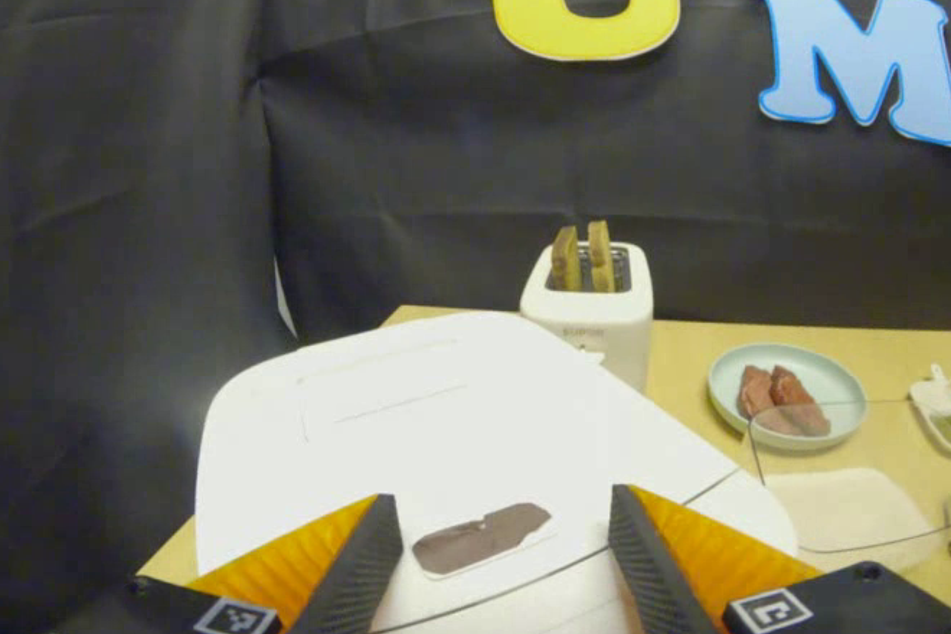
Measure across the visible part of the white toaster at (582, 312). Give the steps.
True size ~ 12.3 cm
Edges: (521, 307), (650, 318)
Size in the image = sqrt((650 - 521)**2 + (318 - 307)**2) = 129 px
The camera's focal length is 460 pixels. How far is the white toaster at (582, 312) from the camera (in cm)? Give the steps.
Depth = focal length * true size / size in the image = 460 * 12.3 / 129 = 43.9 cm
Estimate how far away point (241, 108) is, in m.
0.742
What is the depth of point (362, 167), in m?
0.786
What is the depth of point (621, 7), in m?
0.523
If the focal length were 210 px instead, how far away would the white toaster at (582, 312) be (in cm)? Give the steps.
Depth = focal length * true size / size in the image = 210 * 12.3 / 129 = 20.0 cm
